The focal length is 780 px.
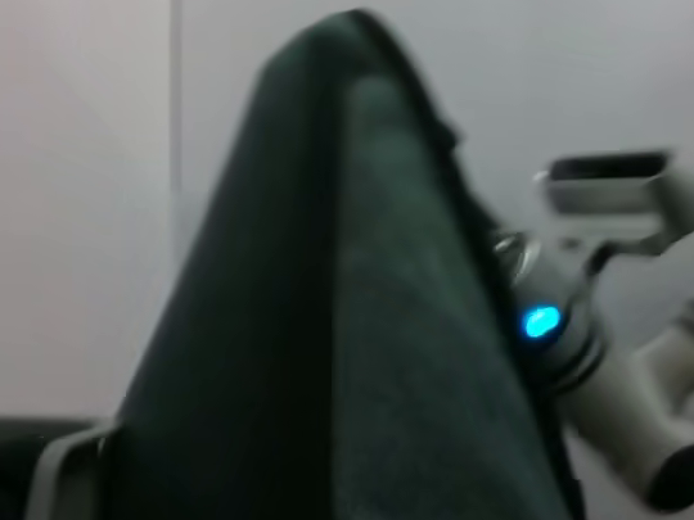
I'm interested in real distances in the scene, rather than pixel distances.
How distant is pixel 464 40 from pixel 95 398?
50.0 centimetres

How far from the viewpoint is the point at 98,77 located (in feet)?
2.35

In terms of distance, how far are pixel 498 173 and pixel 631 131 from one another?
13.4 cm

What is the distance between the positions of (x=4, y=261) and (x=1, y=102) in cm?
11.8

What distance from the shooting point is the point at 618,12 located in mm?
775

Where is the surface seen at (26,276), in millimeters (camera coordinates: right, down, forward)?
(-249, 13, 619)

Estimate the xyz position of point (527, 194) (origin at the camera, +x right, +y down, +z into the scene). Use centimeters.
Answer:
(18.0, -6.5, 77.5)

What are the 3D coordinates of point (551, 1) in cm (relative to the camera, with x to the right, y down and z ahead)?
(20.6, -26.0, 78.8)

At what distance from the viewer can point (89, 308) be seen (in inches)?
27.57

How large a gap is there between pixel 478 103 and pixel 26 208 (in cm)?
44.0

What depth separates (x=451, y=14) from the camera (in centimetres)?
81.0

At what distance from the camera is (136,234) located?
2.509ft

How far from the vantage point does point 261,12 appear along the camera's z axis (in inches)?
32.09

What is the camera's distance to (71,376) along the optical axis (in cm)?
67.0

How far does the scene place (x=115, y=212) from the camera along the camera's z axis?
737mm

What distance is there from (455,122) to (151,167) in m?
0.31

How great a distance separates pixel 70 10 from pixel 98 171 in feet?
0.45

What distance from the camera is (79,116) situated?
0.69 meters
